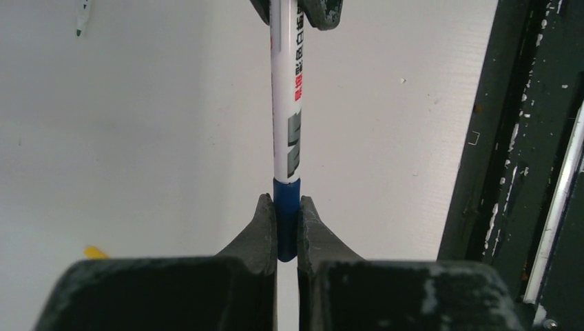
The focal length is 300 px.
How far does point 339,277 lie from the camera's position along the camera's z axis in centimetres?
3.3

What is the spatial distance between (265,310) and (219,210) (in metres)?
0.302

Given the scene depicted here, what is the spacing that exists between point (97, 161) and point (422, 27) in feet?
1.304

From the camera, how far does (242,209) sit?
1.113ft

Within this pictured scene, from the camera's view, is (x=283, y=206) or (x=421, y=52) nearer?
(x=283, y=206)

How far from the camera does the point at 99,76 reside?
1.143 ft

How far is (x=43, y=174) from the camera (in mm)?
378

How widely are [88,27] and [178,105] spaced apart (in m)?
0.142

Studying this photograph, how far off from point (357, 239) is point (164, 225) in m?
0.228

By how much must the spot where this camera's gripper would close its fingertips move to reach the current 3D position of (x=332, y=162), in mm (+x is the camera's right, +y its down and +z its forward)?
(43, -22, 167)

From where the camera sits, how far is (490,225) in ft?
0.976

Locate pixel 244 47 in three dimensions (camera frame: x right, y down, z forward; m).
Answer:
(-0.052, -0.127, 0.317)

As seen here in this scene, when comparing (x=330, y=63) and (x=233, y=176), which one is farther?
(x=233, y=176)

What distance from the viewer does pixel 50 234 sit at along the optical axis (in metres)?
0.387

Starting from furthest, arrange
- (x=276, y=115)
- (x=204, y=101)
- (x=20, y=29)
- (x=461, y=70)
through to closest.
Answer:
(x=20, y=29)
(x=204, y=101)
(x=461, y=70)
(x=276, y=115)

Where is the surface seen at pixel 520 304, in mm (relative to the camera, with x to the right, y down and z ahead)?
(232, 140, 299)

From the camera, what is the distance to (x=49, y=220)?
15.14 inches

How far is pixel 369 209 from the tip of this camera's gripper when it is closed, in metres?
0.188

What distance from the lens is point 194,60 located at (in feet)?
1.074

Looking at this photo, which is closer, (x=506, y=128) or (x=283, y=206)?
(x=283, y=206)

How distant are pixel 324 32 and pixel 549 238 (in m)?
0.302

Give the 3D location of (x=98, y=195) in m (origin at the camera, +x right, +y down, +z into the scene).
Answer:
(-0.245, 0.036, 0.368)

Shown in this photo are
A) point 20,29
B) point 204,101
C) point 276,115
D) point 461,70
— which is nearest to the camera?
point 276,115

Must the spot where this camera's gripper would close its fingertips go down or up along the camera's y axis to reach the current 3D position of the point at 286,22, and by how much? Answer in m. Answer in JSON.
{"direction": "up", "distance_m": 0.060}

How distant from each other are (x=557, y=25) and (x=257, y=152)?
0.306 metres

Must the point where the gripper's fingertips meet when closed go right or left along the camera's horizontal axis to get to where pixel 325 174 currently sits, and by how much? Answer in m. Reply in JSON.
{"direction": "right", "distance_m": 0.036}

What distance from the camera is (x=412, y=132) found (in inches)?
11.80
